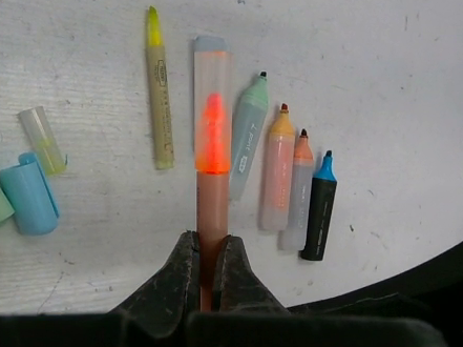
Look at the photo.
What's the span of the short blue pen cap at 24,184 along its longest direction (cm)? Round it.
Around 4 centimeters, longest side.

Give me the direct distance from the short blue pen cap at 24,184 to the yellow pen at 162,130. Measure in cm. Round it.
Close to 9 centimeters.

